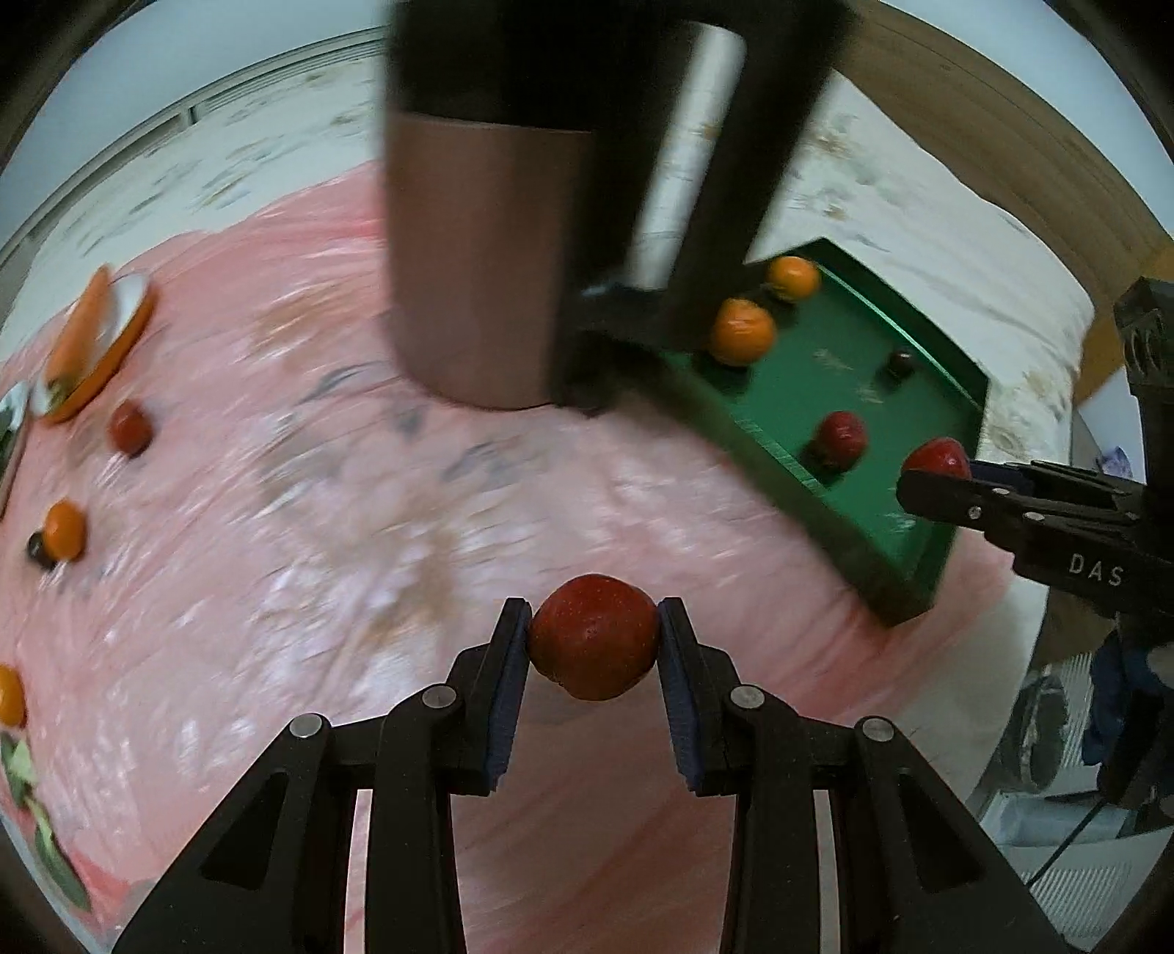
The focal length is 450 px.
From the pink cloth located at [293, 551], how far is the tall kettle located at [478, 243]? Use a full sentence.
Taking depth into account, the pink cloth located at [293, 551] and the tall kettle located at [478, 243] are 15.5 centimeters apart.

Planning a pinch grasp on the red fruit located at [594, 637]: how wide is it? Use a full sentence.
The real-world width of the red fruit located at [594, 637] is close to 3.2 centimeters.

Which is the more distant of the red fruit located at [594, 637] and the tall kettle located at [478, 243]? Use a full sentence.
Between the tall kettle located at [478, 243] and the red fruit located at [594, 637], the one that lies farther from the camera is the tall kettle.

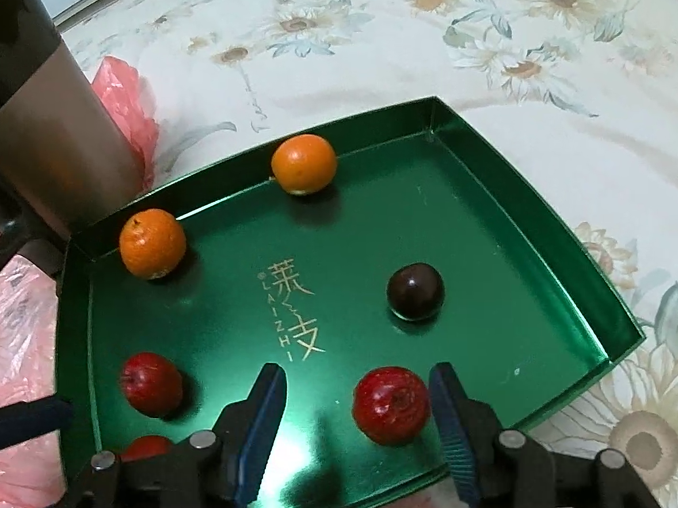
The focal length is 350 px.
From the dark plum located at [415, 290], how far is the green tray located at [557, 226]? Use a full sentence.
Taking depth into account, the dark plum located at [415, 290] and the green tray located at [557, 226] are 9.3 centimeters apart.

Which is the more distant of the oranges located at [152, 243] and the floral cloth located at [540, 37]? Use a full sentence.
Between the floral cloth located at [540, 37] and the oranges located at [152, 243], the one that lies farther from the camera is the floral cloth.

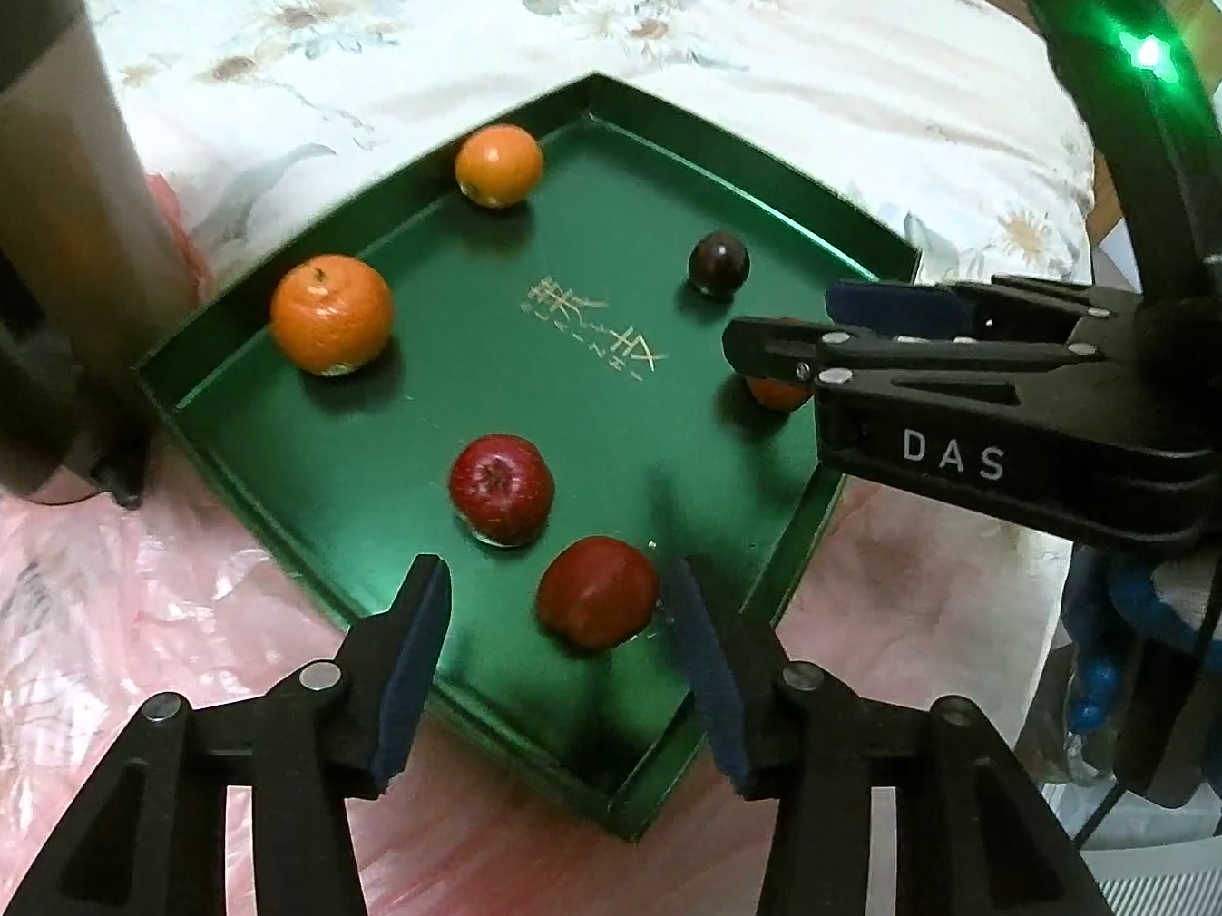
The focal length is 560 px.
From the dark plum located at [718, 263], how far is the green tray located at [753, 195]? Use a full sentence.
Taking depth into account, the dark plum located at [718, 263] and the green tray located at [753, 195] are 9.8 centimeters apart.

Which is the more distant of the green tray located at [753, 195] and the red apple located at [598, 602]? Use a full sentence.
Between the red apple located at [598, 602] and the green tray located at [753, 195], the one that lies farther from the camera is the green tray.

